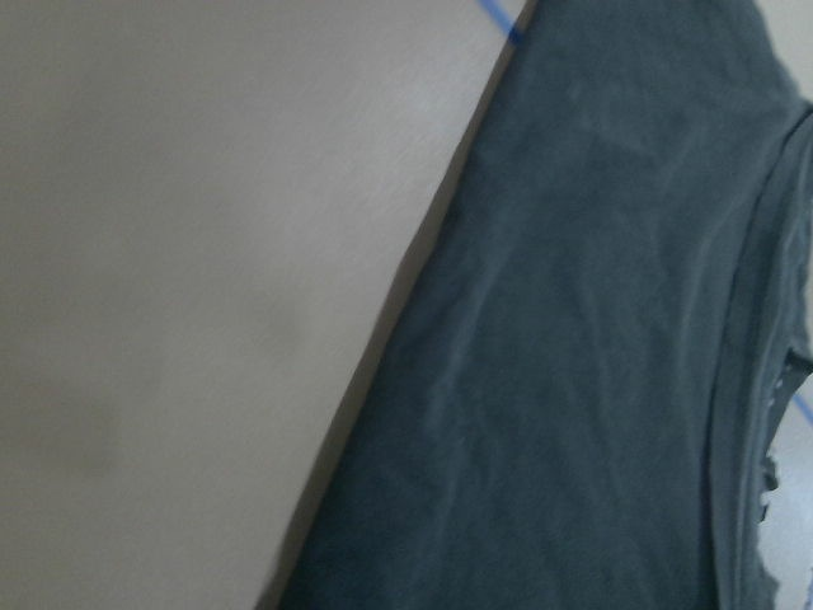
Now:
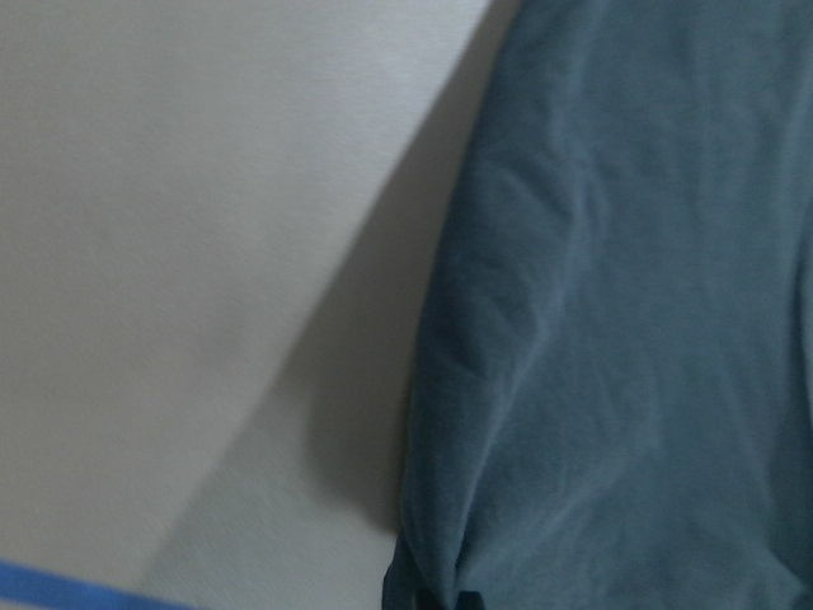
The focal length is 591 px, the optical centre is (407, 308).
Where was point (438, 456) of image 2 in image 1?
out of view
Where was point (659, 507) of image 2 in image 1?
out of view
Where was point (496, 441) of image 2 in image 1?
out of view
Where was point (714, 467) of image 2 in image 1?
out of view
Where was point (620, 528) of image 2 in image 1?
out of view
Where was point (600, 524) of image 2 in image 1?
out of view
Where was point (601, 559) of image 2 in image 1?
out of view
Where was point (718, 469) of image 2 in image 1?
out of view
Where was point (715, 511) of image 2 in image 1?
out of view
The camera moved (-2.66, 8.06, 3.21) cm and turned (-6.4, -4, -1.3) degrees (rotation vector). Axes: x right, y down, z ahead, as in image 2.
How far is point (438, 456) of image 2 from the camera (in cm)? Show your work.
Same point in image 1: out of view, so can't triangulate
Depth ≈ 16.4 cm
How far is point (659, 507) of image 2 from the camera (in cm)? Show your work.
Same point in image 1: out of view, so can't triangulate
Depth ≈ 23.2 cm
